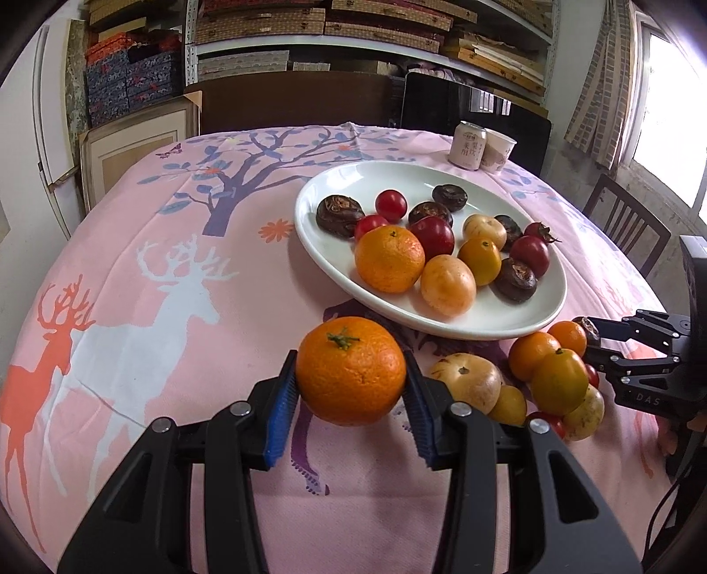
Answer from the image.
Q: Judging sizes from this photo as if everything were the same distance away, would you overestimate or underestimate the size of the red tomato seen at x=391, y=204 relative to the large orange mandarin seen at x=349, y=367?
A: Underestimate.
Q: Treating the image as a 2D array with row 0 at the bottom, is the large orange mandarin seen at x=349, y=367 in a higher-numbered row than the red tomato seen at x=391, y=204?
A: No.
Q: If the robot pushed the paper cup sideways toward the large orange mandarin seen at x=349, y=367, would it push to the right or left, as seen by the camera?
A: Left.
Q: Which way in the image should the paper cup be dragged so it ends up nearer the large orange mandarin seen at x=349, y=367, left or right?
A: Left.
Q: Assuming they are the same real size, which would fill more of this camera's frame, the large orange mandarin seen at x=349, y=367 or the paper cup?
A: The large orange mandarin.
